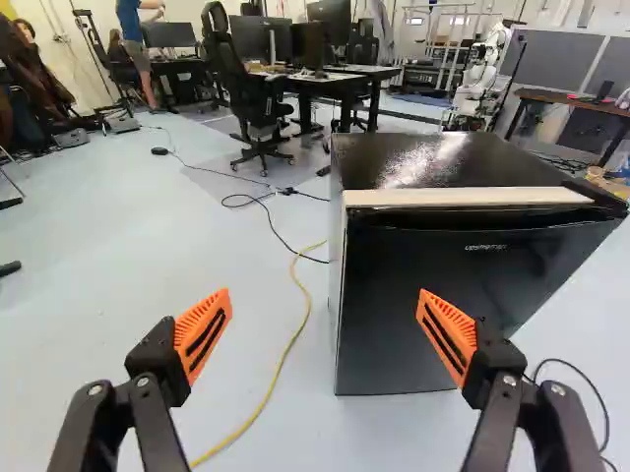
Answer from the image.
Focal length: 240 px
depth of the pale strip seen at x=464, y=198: 0.39 m.
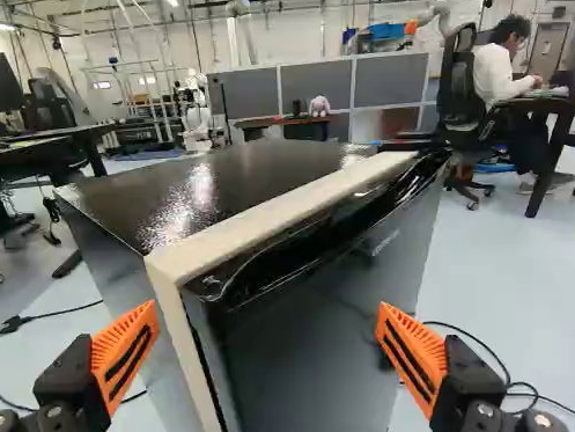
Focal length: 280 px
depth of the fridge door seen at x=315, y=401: 0.29 m.
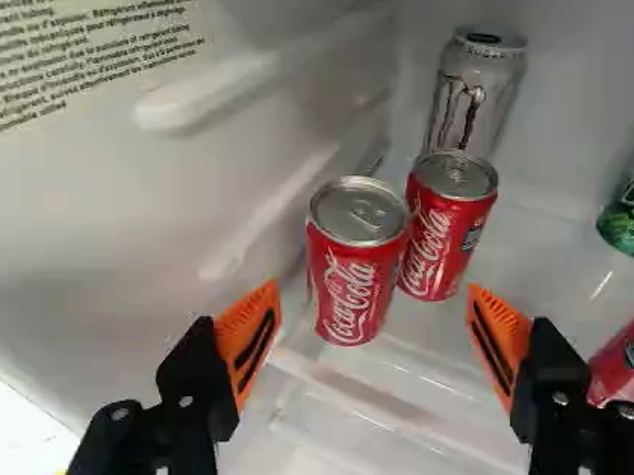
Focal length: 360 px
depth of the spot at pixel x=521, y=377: 0.12 m.
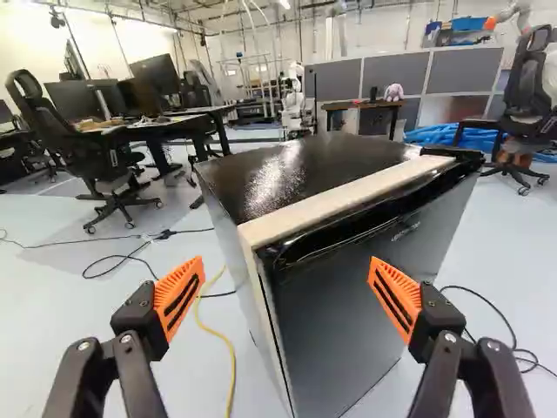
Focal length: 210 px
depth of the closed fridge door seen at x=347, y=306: 0.34 m.
